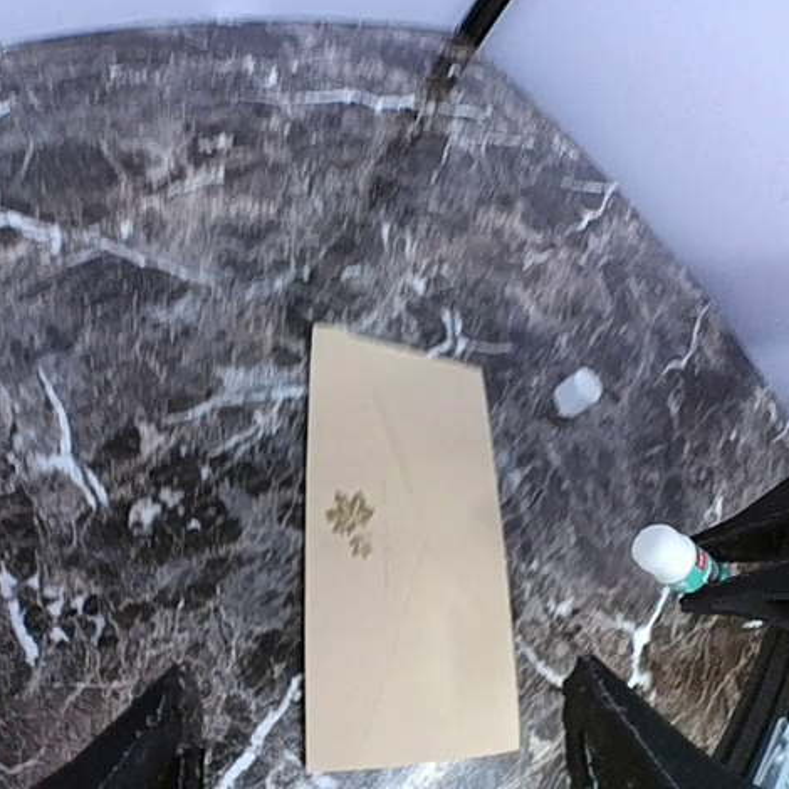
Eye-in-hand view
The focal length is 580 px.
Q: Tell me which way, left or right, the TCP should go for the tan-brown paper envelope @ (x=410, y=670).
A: right
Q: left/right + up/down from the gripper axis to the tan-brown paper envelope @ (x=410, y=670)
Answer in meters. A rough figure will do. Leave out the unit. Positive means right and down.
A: (0.01, 0.13)
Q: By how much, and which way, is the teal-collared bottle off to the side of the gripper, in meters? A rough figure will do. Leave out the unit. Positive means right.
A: 0.12
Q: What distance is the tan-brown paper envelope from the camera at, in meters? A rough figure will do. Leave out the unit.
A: 0.24
